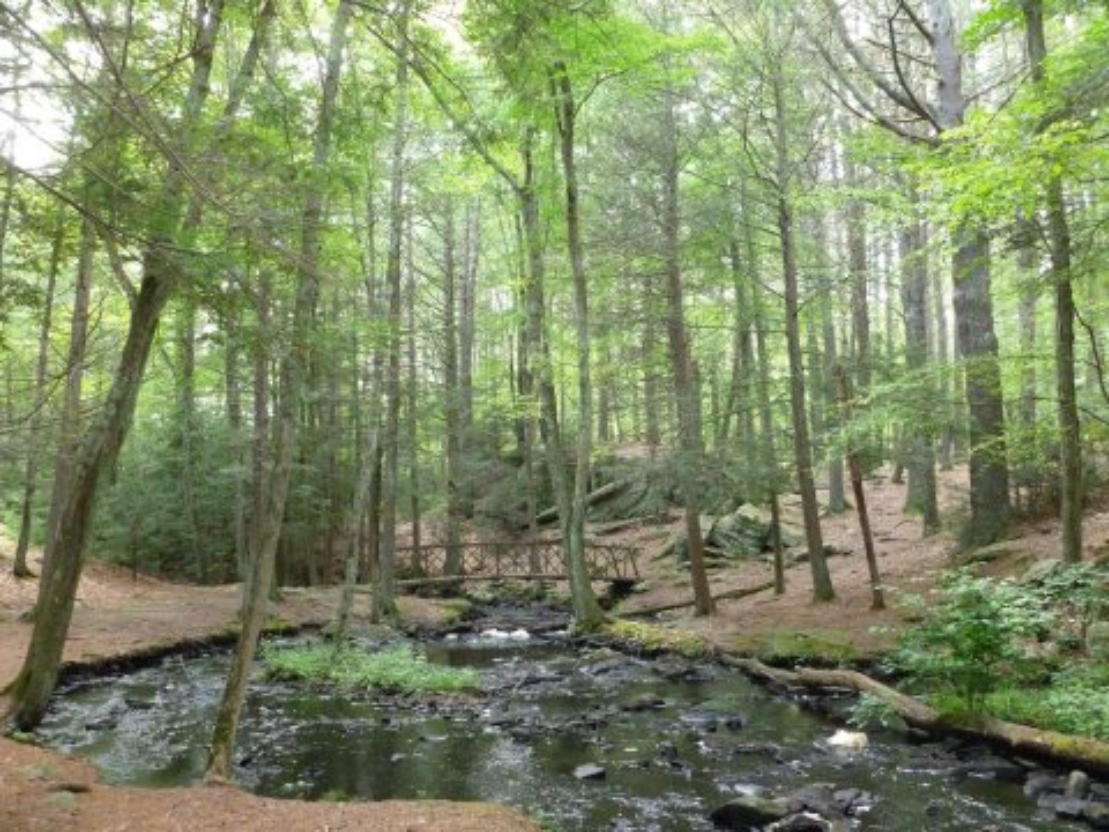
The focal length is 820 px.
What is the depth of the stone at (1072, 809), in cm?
567.2
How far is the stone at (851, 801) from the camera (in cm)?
615.0
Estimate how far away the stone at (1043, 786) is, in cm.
618.0
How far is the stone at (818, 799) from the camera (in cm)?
608.0
